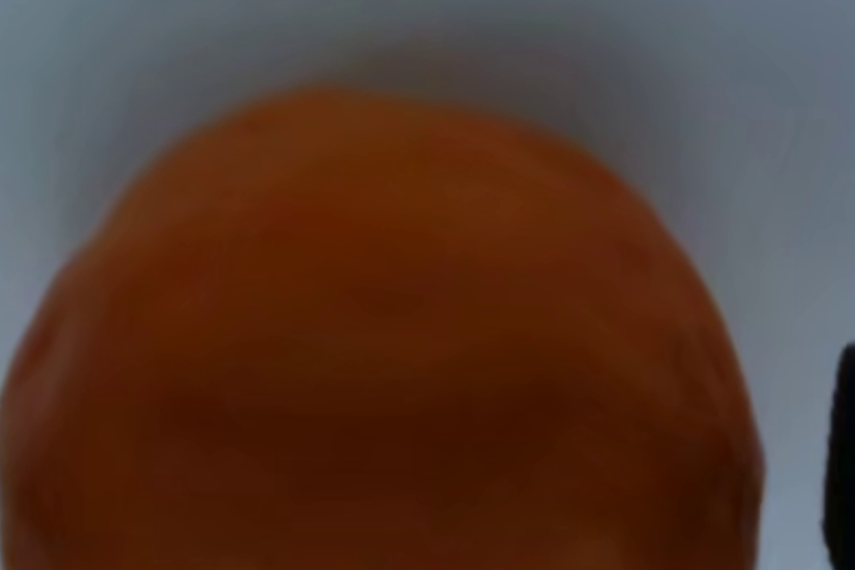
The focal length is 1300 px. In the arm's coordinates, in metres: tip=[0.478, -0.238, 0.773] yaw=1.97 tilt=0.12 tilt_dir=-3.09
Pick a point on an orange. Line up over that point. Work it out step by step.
Orange: at (382, 365)
Where the gripper would land: (341, 428)
Offset right in the image ≈ 0.003 m
Offset up in the image ≈ 0.010 m
Image right, in the arm's axes = (cos(yaw), sin(yaw)) = (cos(1.97), sin(1.97)) = (-0.389, 0.921)
Image up, in the arm's axes = (-sin(yaw), cos(yaw)) = (-0.921, -0.389)
Move = offset right × image right + offset up × image up = 0.003 × (-0.389, 0.921) + 0.010 × (-0.921, -0.389) = (-0.010, -0.001) m
Goal = tip + move = (0.478, -0.238) + (-0.010, -0.001) = (0.468, -0.239) m
Length of the move = √((-0.010)² + (-0.001)²) = 0.010 m
Lined up before moving (within 0.02 m)? 0.010 < 0.02, so yes
